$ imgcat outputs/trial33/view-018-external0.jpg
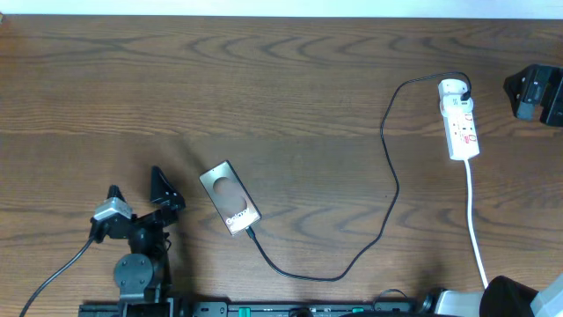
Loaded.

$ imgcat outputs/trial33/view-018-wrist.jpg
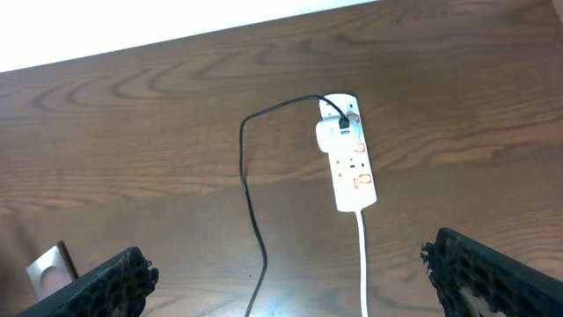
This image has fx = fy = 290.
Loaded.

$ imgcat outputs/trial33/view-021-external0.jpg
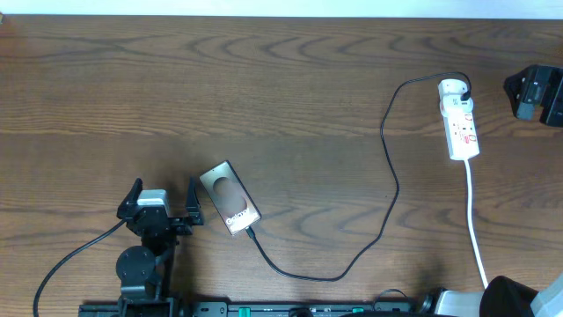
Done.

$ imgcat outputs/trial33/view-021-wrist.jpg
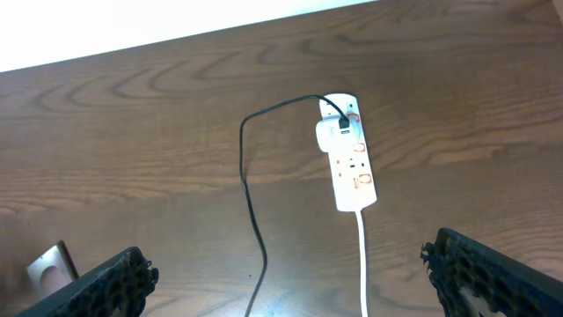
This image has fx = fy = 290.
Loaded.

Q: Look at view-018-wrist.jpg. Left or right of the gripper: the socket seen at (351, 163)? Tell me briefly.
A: The socket seen at (351, 163) lies to the gripper's right.
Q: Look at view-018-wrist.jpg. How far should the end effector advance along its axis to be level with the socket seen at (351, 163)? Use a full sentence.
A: Counting only the direction the gripper points, the socket seen at (351, 163) is ahead of the jaw tips by 35.9 centimeters.
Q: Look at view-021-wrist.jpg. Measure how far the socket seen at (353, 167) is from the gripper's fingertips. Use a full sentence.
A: From the end effector fingertips to the socket seen at (353, 167) it is 39.9 centimeters.
